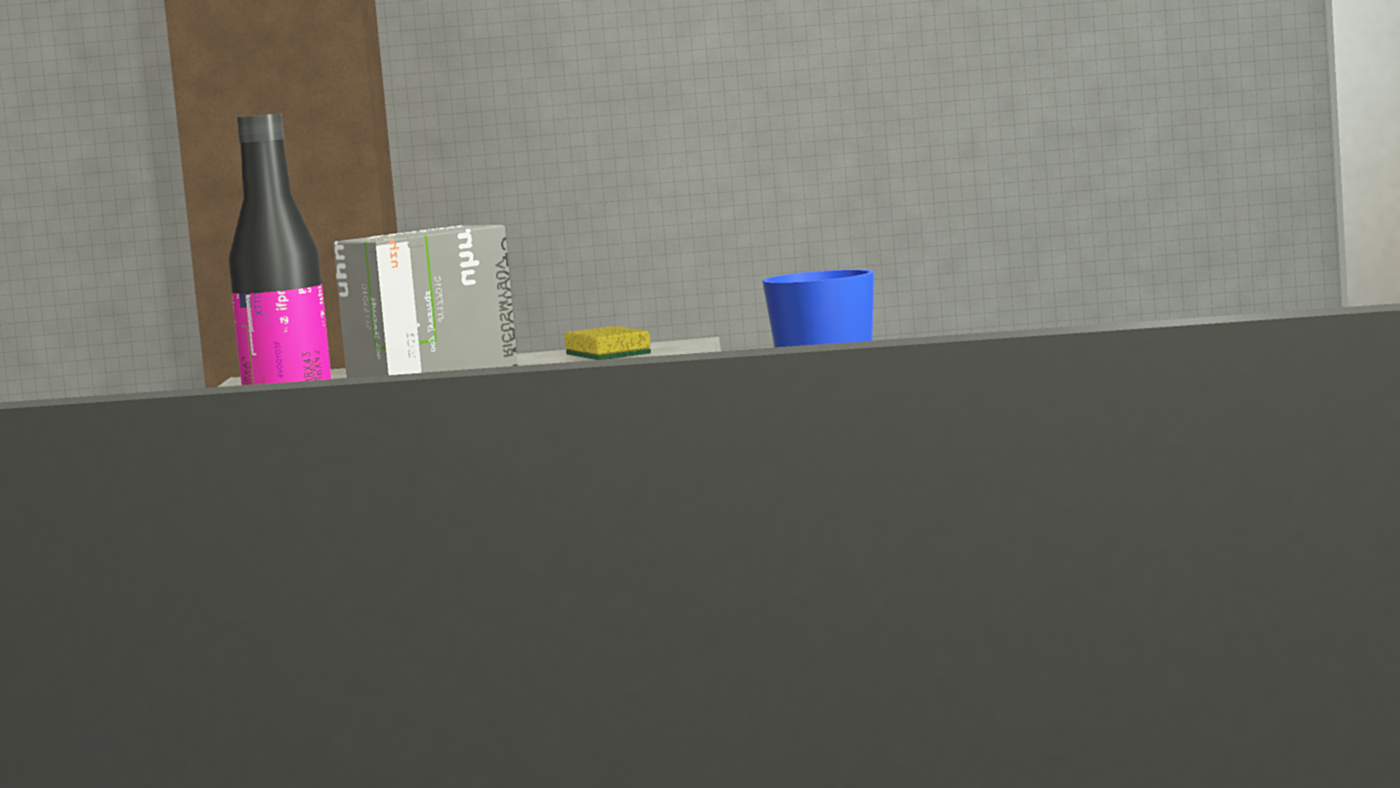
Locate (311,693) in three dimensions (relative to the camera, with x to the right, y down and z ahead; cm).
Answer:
(-12.9, 9.9, 89.6)

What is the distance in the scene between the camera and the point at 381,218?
3.688 meters

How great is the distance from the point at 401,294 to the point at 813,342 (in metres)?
0.416

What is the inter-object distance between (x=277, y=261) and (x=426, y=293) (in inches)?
19.39

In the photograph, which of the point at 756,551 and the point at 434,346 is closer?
the point at 756,551

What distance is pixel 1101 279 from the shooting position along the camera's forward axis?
4.421 m

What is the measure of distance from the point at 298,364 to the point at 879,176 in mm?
2683

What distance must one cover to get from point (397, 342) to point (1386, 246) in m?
2.017

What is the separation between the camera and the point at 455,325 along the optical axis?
4.351 ft

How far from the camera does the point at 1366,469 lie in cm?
84.9

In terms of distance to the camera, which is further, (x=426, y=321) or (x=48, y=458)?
(x=426, y=321)

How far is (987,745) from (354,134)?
9.503 feet

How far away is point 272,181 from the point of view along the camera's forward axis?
70.54 inches

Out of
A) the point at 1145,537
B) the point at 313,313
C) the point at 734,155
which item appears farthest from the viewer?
the point at 734,155

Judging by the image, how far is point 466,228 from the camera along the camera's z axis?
4.395ft

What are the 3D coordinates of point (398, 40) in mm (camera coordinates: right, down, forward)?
(-487, -571, 4363)

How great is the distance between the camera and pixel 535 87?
4375 millimetres

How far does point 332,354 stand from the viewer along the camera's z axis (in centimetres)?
372.1

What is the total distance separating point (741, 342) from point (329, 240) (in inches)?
36.88

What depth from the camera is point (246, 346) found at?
70.77 inches

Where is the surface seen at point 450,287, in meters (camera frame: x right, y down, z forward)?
(-0.122, -0.052, 1.323)

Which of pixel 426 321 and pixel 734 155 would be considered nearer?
pixel 426 321

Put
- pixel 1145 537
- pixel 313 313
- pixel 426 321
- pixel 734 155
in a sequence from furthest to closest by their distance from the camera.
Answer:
1. pixel 734 155
2. pixel 313 313
3. pixel 426 321
4. pixel 1145 537
